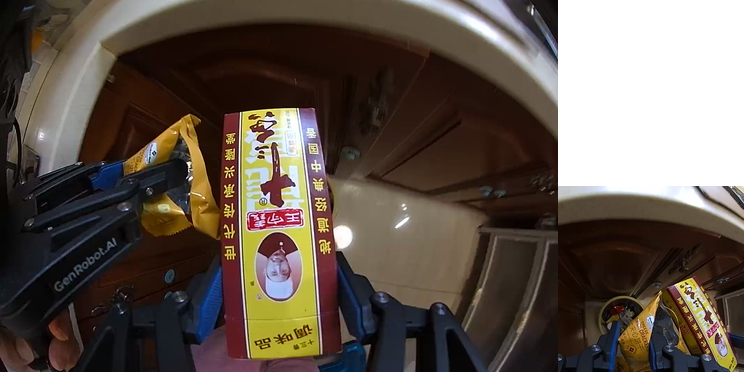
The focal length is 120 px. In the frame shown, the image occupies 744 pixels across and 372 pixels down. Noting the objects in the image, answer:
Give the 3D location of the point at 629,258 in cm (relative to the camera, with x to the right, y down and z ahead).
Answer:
(-4.8, -4.7, 28.2)

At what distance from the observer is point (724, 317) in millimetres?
949

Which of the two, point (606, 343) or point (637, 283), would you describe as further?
point (637, 283)

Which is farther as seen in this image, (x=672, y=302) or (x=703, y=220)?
(x=703, y=220)

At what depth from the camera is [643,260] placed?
0.982 ft

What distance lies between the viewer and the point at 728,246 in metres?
0.272

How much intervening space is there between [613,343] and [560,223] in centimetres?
15.8

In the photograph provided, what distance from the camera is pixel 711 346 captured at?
0.321 feet

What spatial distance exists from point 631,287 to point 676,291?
1.383 ft

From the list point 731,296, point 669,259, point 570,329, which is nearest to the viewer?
point 669,259

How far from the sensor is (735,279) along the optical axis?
2.211ft

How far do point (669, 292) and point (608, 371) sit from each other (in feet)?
0.287

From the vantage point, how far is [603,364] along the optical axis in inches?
2.22

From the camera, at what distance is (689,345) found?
104 mm

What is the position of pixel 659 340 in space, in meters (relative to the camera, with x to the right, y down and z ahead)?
(0.008, 0.045, 0.084)

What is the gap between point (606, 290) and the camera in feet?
1.750

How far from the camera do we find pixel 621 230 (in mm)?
182

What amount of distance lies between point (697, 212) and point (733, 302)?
103.0cm

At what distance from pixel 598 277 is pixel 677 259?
0.820 feet

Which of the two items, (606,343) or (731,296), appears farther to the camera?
(731,296)

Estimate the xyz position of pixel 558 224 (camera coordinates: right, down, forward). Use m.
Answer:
(-0.118, -0.079, 0.121)

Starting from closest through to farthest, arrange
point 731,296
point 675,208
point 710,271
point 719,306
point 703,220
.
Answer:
point 675,208, point 703,220, point 710,271, point 731,296, point 719,306

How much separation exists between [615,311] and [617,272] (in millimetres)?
414
